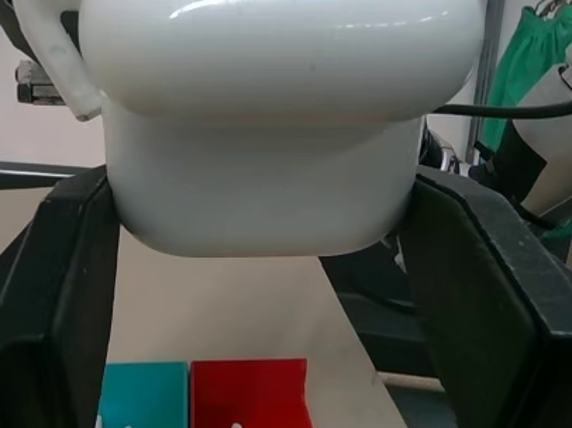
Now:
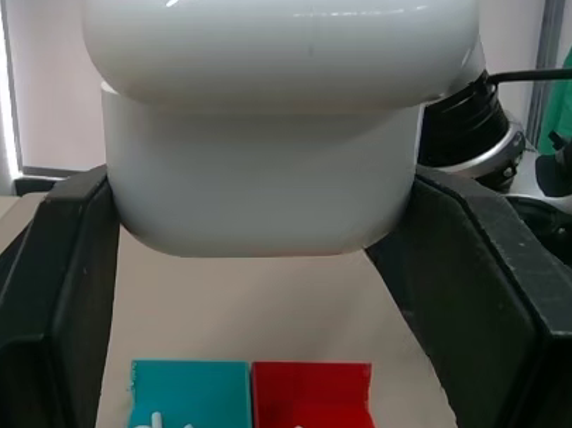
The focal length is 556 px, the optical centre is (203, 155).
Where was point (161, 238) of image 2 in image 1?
on the gripper
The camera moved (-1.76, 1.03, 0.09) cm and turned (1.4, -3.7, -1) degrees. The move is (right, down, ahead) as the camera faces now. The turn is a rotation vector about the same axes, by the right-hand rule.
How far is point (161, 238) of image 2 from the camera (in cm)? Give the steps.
In image 1: it moves with the camera, so can't triangulate
Estimated depth: about 8.9 cm
